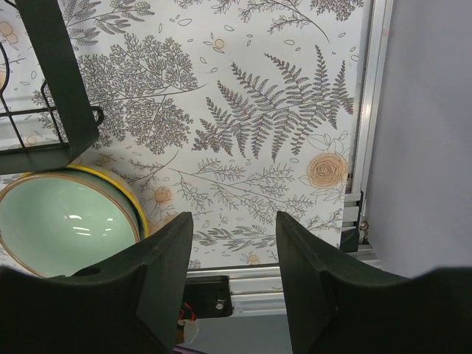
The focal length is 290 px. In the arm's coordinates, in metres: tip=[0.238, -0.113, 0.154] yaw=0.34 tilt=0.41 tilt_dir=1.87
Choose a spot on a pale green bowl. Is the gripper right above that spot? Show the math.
Pale green bowl: pixel (64, 223)
Spot straight below the gripper: (233, 133)
Gap right in the picture ≈ -0.164 m
Gap up in the picture ≈ -0.076 m
Picture right, in the arm's axes = (cos(yaw), sin(yaw)) = (cos(0.34), sin(0.34)) = (0.943, 0.333)
Picture up, in the arm's axes = (-sin(yaw), cos(yaw)) = (-0.333, 0.943)
Move = gap right × picture right + gap up × picture up = -0.164 × (0.943, 0.333) + (-0.076) × (-0.333, 0.943) = (-0.129, -0.126) m
Target = tip + move = (0.238, -0.113) + (-0.129, -0.126) = (0.109, -0.239) m
Length of the move = √((-0.129)² + (-0.126)²) = 0.180 m
Lined up (within 0.02 m)? 0.180 ≥ 0.02, so no
